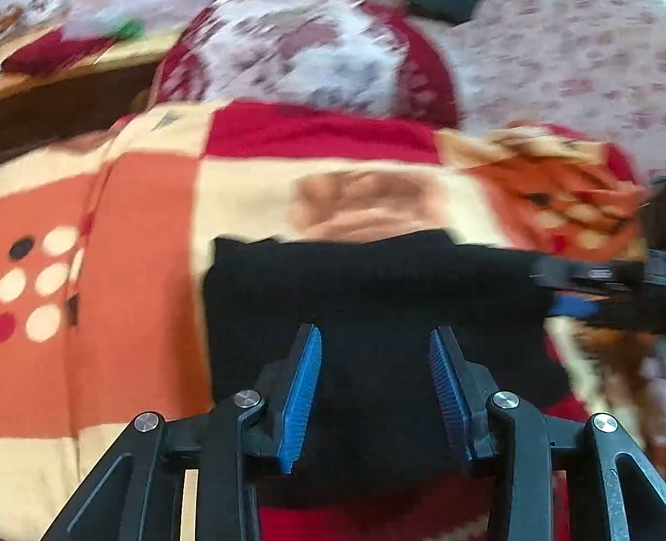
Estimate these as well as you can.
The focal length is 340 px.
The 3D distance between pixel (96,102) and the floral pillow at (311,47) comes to 49 cm.
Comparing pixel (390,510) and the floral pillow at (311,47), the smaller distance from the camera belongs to pixel (390,510).
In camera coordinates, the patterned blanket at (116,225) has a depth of 24 cm.
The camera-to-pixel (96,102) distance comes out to 55 cm.
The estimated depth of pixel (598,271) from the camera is 15 cm.
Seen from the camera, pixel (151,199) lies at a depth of 26 cm.
